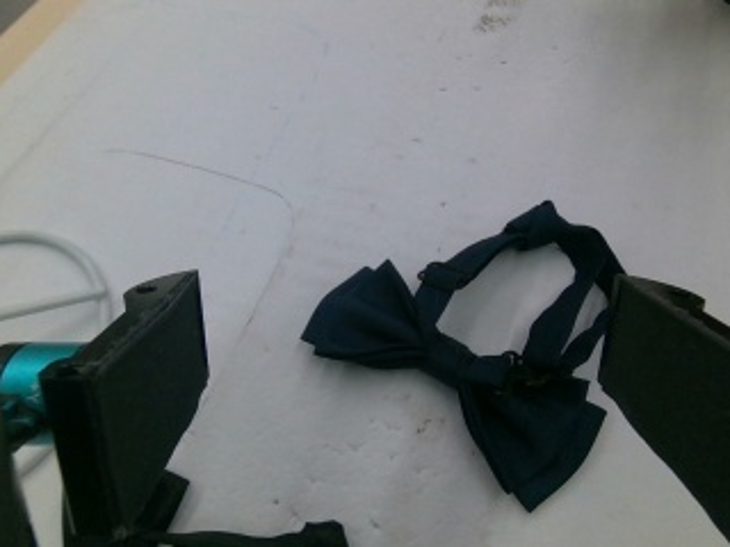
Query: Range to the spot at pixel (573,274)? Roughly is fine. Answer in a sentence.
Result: The spot at pixel (573,274) is at a depth of 227 mm.
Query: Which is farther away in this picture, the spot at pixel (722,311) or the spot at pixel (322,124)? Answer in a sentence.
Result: Of the spot at pixel (722,311) and the spot at pixel (322,124), the one sitting further away is the spot at pixel (322,124).
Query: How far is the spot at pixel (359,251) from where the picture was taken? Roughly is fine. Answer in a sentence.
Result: The distance between the lens and the spot at pixel (359,251) is 241 mm.
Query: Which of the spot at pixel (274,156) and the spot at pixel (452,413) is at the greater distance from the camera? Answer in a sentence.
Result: Seen from the camera, of the spot at pixel (274,156) and the spot at pixel (452,413) the further one is the spot at pixel (274,156).
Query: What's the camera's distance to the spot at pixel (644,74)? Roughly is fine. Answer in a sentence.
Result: The spot at pixel (644,74) has a depth from the camera of 284 mm.
